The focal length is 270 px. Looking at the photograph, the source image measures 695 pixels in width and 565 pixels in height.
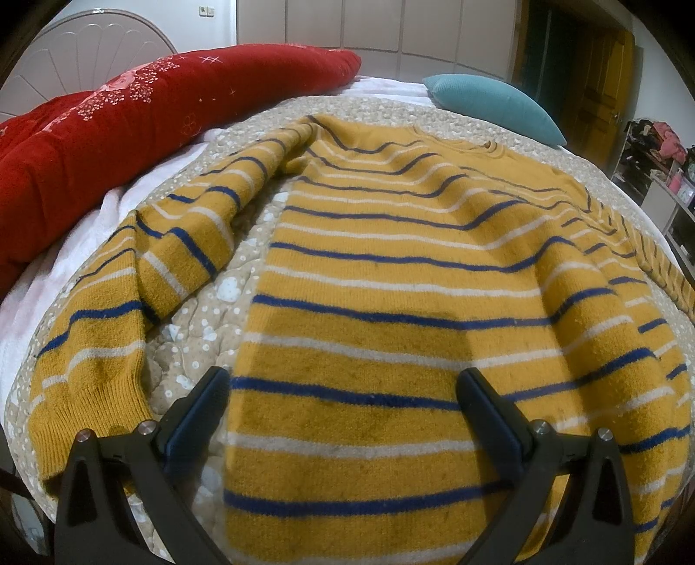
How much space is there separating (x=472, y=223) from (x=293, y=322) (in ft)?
0.445

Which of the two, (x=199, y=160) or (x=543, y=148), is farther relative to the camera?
(x=543, y=148)

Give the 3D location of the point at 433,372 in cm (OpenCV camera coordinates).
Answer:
(3.5, 3.1, 9.8)

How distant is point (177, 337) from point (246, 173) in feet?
0.376

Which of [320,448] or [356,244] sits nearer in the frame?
[320,448]

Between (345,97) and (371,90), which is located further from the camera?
(371,90)

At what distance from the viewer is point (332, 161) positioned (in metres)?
0.222

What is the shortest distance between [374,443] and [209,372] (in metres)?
0.064

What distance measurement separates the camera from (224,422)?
0.277 ft

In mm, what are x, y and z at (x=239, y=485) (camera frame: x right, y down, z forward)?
(-31, 58, 60)

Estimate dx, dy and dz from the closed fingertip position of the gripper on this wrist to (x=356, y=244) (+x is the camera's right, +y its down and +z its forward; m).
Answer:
(0.007, -0.062, 0.018)

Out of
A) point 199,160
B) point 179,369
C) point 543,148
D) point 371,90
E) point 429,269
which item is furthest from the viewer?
point 371,90

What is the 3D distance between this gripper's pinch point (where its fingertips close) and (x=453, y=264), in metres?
0.081

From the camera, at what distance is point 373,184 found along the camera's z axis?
0.649 feet

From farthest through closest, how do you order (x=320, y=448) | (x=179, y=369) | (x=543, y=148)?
(x=543, y=148), (x=179, y=369), (x=320, y=448)

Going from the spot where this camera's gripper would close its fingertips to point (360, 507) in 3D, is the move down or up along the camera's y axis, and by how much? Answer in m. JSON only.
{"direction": "down", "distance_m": 0.029}

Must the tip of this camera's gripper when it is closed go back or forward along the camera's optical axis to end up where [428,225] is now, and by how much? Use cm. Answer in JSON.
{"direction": "forward", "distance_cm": 3.4}

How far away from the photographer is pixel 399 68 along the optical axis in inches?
53.61

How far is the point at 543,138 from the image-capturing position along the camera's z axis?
1.647ft

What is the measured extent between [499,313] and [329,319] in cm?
8.5

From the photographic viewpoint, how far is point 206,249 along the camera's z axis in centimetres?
12.9

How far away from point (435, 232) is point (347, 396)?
0.389 ft

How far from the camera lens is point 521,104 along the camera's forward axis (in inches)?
18.62

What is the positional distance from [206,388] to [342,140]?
26.6 cm

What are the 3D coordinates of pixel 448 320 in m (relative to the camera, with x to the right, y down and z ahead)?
(0.048, 0.013, 0.116)

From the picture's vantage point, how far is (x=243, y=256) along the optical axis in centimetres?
14.6

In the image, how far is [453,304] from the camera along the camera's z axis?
122 millimetres
